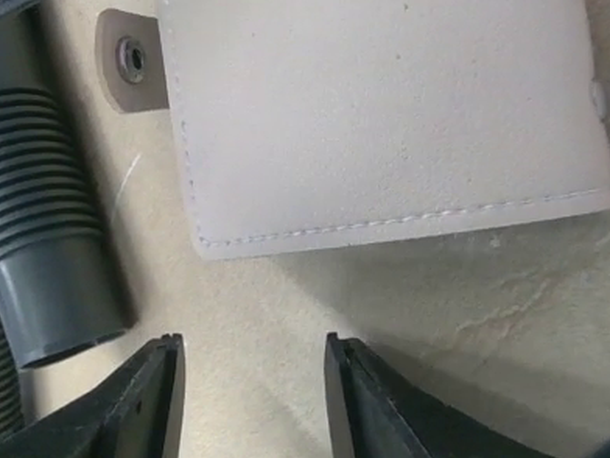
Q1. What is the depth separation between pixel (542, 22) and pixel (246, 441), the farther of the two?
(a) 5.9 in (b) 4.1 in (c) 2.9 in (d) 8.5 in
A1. (b)

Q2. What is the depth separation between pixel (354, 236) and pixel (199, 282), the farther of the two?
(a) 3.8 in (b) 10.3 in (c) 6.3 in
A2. (a)

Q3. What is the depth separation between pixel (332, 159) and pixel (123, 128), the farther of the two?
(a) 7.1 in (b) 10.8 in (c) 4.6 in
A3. (c)

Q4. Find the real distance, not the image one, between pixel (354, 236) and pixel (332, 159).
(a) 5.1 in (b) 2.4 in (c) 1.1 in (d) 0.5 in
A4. (d)

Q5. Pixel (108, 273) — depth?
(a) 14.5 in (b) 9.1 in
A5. (b)

